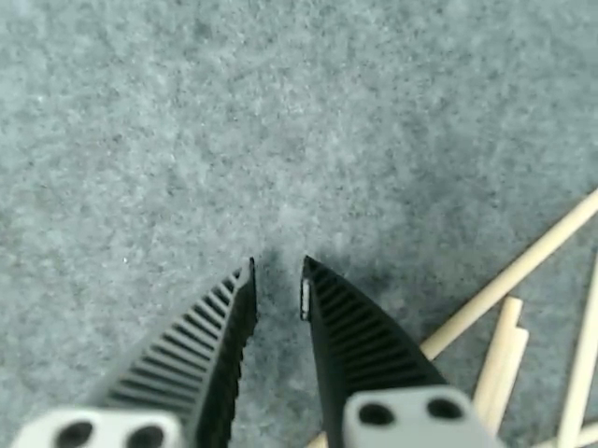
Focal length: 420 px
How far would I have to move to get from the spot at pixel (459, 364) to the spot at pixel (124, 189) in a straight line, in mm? 128
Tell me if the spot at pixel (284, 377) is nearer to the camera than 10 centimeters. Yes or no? no
